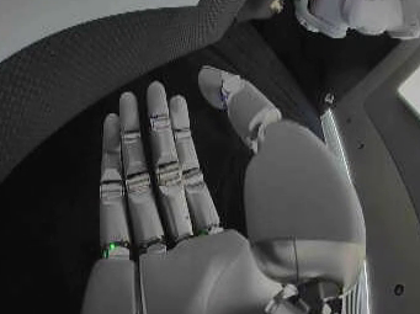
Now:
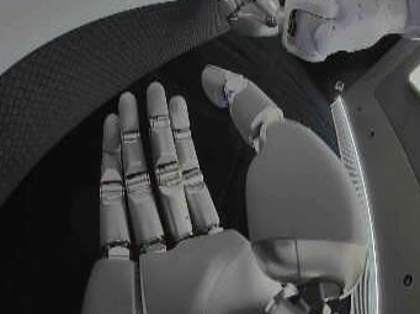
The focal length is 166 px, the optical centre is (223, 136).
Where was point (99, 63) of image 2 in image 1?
[80, 67]
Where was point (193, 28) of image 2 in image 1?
[180, 37]
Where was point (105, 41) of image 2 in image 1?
[86, 46]
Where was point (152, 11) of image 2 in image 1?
[135, 18]
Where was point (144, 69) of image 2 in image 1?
[128, 76]
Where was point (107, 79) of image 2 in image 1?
[89, 84]
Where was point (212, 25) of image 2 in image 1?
[199, 34]
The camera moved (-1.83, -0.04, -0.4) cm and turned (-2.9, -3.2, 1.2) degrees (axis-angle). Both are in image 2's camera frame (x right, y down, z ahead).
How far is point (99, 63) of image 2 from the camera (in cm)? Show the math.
Match in image 1: (80, 67)
Lens distortion: too large to triangulate
Depth ≈ 18.0 cm
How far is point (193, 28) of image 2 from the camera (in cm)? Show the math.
Match in image 1: (180, 37)
Lens distortion: too large to triangulate
Depth ≈ 37.8 cm
